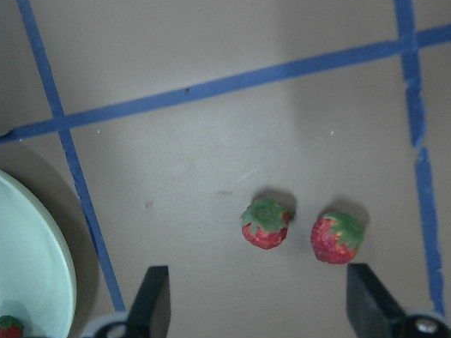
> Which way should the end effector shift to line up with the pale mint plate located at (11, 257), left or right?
left
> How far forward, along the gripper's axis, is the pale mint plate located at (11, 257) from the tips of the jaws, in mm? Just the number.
155
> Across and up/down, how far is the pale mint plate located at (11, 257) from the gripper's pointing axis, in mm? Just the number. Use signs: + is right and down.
[-189, 55]
